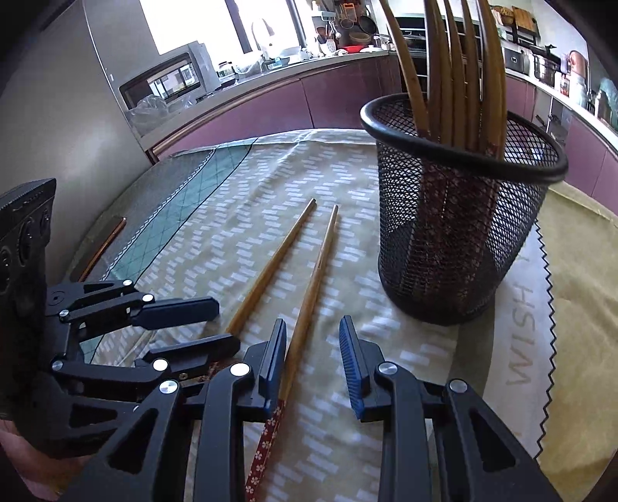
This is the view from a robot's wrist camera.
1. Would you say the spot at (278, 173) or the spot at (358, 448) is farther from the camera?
spot at (278, 173)
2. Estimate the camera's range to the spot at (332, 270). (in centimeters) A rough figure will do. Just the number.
15
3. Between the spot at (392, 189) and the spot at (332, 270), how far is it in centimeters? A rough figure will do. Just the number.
7
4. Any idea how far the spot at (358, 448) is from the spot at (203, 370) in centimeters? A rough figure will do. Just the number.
8
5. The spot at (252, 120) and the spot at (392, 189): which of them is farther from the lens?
spot at (252, 120)
